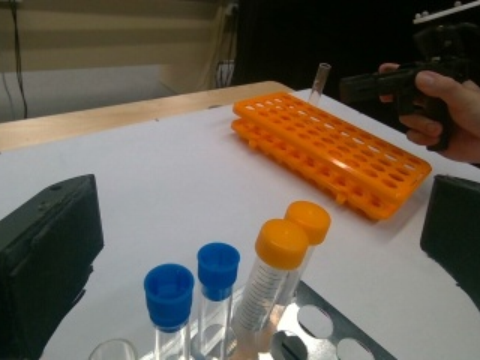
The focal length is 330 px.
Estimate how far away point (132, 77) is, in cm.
236.6
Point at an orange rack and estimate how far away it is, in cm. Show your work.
Position in the image: (371, 174)
Endpoints: (234, 108), (410, 196)
Size in the image = √((410 − 234)² + (196 − 108)²) = 197 px
Real size ≈ 23.7 cm
Depth = focal length × real size ÷ size in the image = 330 × 23.7 ÷ 197 = 39.7 cm
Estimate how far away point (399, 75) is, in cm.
38.6
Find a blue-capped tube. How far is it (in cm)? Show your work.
Position in the image: (218, 255)
Endpoints: (199, 300), (231, 302)
Size in the image = √((231 − 199)² + (302 − 300)²) = 32 px
Real size ≈ 1.3 cm
Depth = focal length × real size ÷ size in the image = 330 × 1.3 ÷ 32 = 13.4 cm
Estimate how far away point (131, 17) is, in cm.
152.5
